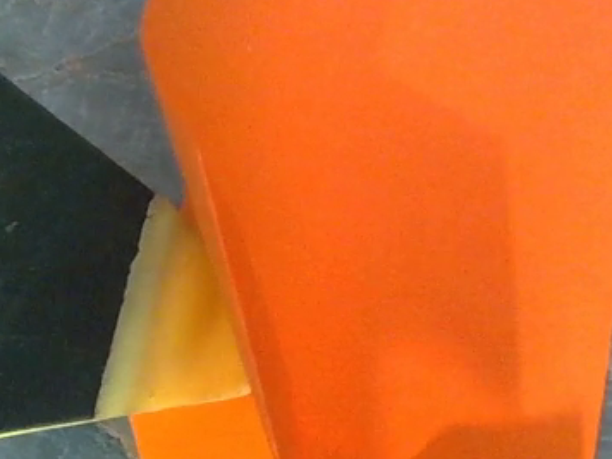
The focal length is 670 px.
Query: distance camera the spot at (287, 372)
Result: 127 mm
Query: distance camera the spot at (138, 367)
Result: 100 mm
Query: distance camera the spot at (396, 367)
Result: 117 mm
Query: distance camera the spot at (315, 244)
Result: 136 mm
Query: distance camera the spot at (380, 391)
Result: 116 mm
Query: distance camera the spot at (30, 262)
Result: 97 mm
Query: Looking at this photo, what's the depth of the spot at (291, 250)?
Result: 139 mm
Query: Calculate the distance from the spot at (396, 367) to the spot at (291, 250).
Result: 35 mm
